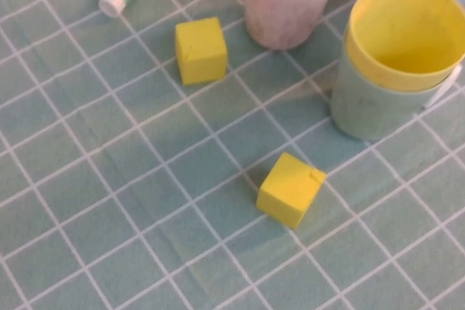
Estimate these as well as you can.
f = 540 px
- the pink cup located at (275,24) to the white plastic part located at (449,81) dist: 141mm
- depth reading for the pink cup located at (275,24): 428mm
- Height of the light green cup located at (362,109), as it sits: 77mm
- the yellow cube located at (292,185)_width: 35mm
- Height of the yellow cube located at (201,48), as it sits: 37mm
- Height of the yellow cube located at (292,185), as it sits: 35mm
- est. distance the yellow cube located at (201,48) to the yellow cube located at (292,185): 132mm
